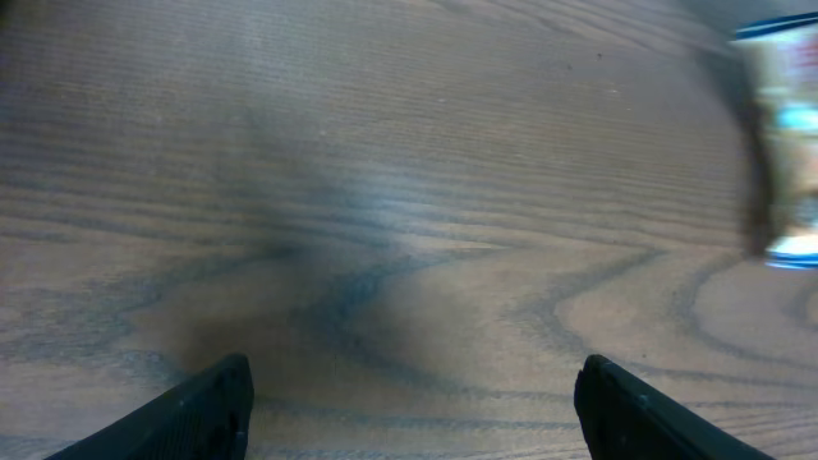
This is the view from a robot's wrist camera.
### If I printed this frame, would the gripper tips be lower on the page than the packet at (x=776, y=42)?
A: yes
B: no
A

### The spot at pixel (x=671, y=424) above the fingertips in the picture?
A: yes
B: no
B

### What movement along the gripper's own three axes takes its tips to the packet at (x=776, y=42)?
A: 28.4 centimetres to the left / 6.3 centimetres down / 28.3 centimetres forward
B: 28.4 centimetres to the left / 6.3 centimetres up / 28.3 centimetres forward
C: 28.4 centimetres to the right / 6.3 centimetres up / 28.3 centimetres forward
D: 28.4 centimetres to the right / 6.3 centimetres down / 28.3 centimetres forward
C

